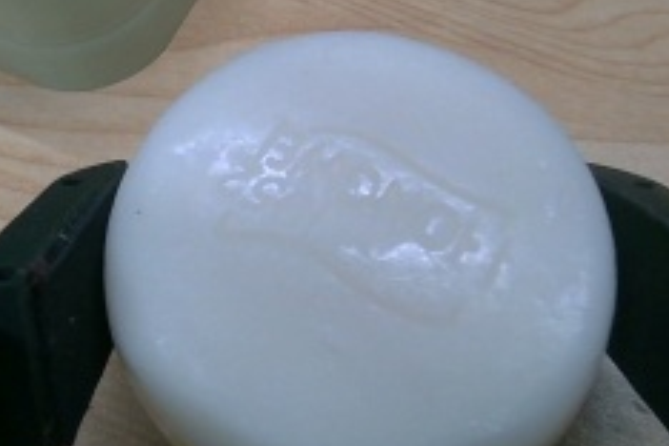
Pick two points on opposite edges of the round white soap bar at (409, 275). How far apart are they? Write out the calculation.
Real size ≈ 6.0 cm
Edges: (107, 275), (613, 275)
Size in pixels = 613 − 107 = 506 px
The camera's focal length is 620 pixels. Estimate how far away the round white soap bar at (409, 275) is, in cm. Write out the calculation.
Distance = focal length × real size ÷ size in pixels = 620 × 6.0 ÷ 506 = 7.4 cm
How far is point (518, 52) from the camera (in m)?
0.131
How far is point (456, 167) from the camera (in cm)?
7.6
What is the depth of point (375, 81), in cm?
8.2
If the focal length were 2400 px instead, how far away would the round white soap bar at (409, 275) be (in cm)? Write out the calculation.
Distance = focal length × real size ÷ size in pixels = 2400 × 6.0 ÷ 506 = 28.5 cm
